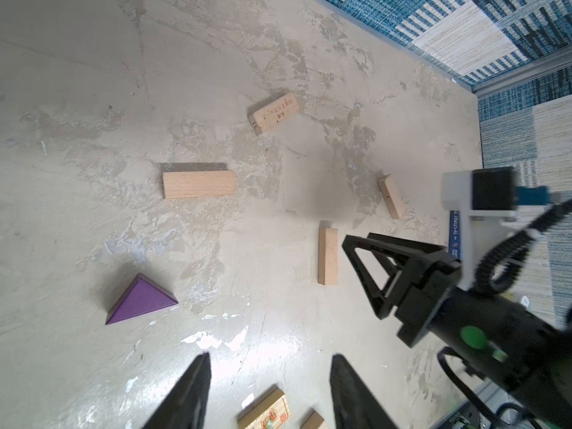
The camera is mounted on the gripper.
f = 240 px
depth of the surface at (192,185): 246 mm
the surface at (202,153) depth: 268 mm
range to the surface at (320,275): 352 mm
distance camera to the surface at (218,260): 273 mm
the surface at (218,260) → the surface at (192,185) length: 84 mm
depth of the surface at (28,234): 185 mm
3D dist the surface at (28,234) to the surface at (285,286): 261 mm
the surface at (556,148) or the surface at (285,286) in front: The surface at (285,286)
